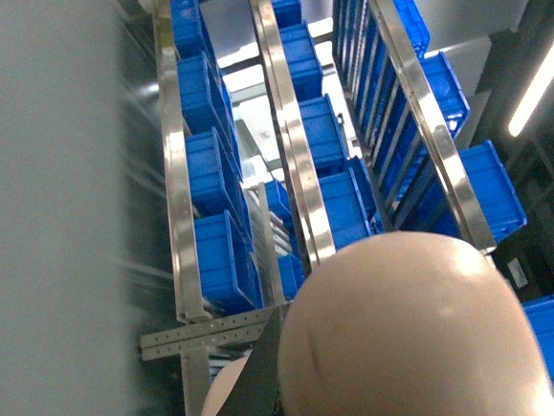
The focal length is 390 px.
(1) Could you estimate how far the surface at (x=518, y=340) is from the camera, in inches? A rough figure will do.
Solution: 3 in
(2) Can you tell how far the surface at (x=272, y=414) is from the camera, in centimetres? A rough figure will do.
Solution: 7 cm
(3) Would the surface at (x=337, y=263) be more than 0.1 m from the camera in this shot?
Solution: No
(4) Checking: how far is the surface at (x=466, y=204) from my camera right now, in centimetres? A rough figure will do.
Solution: 140 cm
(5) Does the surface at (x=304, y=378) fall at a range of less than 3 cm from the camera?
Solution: No
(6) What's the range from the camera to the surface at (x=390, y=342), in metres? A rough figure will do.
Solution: 0.07 m
